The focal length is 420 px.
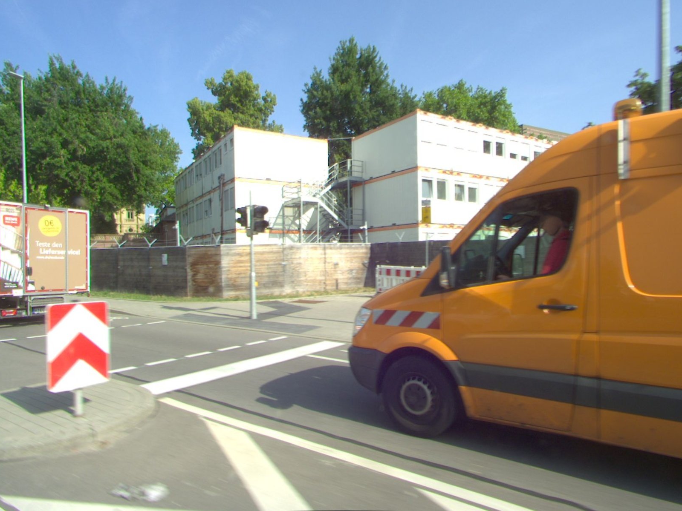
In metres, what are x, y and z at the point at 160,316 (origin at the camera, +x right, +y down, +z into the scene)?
(-5.45, 1.76, 12.54)

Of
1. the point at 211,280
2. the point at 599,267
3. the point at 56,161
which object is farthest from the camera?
the point at 56,161

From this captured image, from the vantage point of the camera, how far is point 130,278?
19.0 m

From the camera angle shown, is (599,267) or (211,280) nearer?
(599,267)

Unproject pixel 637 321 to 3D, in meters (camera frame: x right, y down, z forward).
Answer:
(2.00, 0.43, 2.82)

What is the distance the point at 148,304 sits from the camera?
14.6 metres

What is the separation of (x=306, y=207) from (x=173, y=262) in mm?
10547

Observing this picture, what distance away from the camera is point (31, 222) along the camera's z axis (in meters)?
10.4

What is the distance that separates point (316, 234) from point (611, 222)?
937 inches

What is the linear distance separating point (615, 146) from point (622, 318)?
1193 mm

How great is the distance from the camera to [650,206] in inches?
113

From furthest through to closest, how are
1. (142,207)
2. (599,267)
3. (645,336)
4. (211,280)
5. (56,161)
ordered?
(142,207)
(56,161)
(211,280)
(599,267)
(645,336)

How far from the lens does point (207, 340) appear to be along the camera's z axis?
8.55 metres

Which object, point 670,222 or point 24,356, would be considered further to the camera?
point 24,356

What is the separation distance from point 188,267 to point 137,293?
337 centimetres

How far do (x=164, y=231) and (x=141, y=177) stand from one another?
3016 centimetres

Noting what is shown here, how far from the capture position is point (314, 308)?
533 inches

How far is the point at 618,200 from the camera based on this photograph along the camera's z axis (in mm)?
2967

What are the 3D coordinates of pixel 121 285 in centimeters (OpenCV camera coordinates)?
(-1018, 131, 1930)

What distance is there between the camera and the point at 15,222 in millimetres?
10136

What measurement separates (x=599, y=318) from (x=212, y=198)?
27.5m

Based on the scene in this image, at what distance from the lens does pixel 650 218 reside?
2.85m

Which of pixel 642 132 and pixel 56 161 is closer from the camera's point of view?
pixel 642 132
